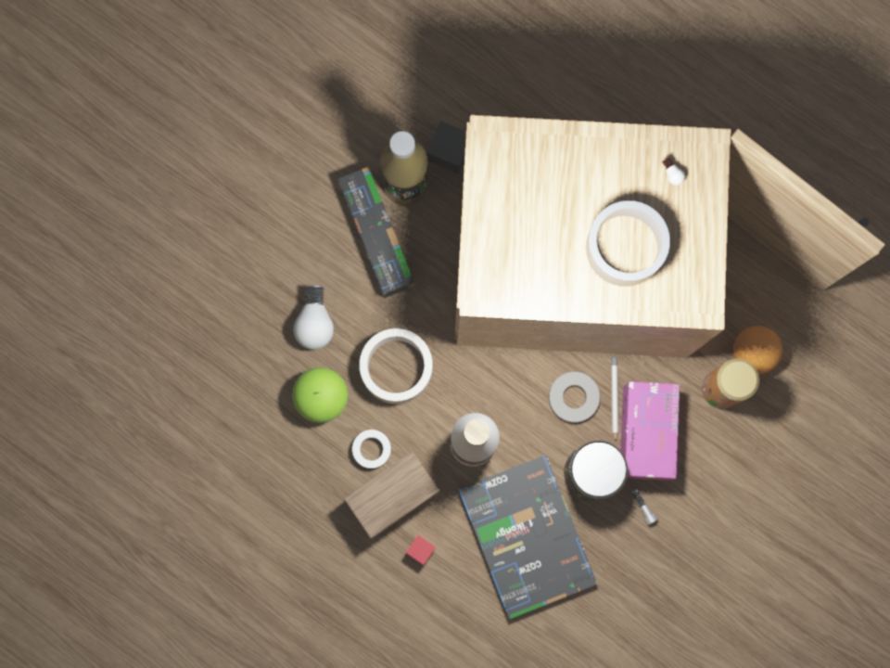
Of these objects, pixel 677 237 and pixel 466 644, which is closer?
pixel 677 237

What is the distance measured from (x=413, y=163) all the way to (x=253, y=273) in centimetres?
30.0

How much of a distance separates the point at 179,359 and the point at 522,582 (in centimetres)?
54.5

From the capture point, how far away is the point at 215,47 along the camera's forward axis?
229.4cm

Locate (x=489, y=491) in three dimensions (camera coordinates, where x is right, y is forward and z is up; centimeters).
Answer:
(5.9, 220.3, -20.7)

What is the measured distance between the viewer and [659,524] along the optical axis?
87.20 inches

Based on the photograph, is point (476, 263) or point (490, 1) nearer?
point (476, 263)

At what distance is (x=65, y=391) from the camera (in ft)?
7.33

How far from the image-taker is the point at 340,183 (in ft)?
7.32

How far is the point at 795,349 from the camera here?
7.367 feet

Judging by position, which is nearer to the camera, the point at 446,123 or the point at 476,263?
the point at 476,263

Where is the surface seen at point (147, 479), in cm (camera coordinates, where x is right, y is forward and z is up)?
(-39.5, 221.9, -19.3)

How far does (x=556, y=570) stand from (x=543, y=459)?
5.73 inches

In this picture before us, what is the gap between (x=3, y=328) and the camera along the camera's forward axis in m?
2.24

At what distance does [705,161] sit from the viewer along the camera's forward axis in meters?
1.98

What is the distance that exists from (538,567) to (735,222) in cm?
53.6

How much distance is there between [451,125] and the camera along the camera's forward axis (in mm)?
2233
